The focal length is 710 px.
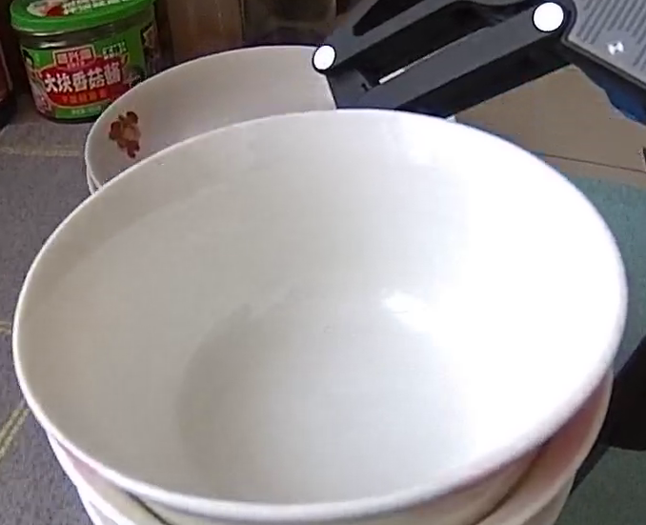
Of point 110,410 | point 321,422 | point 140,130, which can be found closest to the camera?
point 110,410

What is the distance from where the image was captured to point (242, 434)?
14.5 cm

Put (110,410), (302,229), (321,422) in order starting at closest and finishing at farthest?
1. (110,410)
2. (321,422)
3. (302,229)

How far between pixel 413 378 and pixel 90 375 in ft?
0.22

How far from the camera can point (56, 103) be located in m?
0.45

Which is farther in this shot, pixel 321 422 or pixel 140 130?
pixel 140 130

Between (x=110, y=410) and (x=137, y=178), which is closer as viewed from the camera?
(x=110, y=410)

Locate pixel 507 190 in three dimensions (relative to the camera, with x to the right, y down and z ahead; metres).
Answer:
(0.038, -0.016, 0.146)

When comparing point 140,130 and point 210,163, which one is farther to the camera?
point 140,130

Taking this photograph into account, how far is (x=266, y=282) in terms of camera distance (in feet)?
0.55

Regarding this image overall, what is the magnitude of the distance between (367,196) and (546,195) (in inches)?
1.76

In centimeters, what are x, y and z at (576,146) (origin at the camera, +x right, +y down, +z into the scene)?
(15.3, -7.4, 41.5)

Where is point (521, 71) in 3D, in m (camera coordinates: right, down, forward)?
(0.049, -0.048, 0.170)

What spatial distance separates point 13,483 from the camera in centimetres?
24.2

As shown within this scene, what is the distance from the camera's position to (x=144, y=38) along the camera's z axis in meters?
0.46

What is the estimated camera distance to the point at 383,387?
152 mm

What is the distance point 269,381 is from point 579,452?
0.243ft

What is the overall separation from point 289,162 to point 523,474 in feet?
0.30

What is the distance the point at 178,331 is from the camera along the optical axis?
15.3 cm

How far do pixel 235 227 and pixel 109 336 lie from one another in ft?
0.14

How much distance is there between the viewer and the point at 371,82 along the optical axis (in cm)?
19.5

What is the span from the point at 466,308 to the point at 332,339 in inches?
1.23

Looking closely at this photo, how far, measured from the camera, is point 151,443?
132mm
